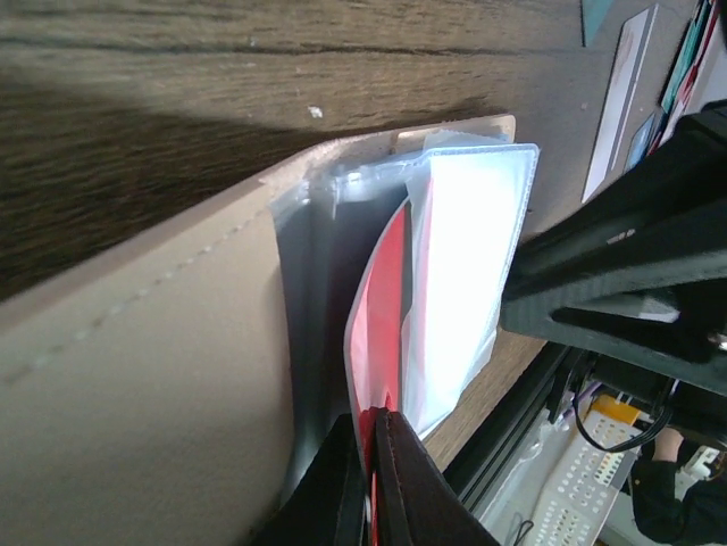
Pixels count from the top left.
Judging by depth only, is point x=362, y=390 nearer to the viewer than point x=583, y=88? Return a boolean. true
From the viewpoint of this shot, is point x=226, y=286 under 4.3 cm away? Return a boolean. false
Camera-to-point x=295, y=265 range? 7.8 cm
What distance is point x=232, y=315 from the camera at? 6.7 cm
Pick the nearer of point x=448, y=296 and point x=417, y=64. point x=417, y=64
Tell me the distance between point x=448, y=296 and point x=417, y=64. 6.3 cm
